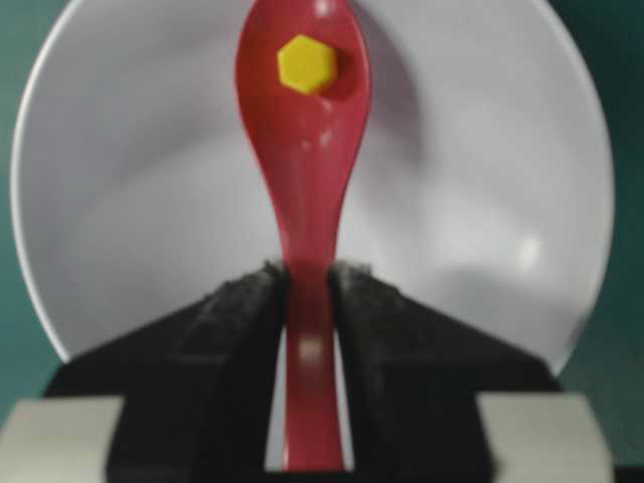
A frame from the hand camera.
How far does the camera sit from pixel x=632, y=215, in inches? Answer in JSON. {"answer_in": 8.4}
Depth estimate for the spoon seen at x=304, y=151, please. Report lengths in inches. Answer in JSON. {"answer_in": 6.8}
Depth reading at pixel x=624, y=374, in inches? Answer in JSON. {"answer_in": 8.7}
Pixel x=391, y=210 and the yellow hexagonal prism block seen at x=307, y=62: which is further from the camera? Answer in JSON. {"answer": "pixel x=391, y=210"}
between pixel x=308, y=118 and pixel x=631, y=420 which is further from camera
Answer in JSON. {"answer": "pixel x=631, y=420"}
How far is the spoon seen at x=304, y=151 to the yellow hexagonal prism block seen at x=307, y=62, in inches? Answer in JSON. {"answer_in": 0.9}
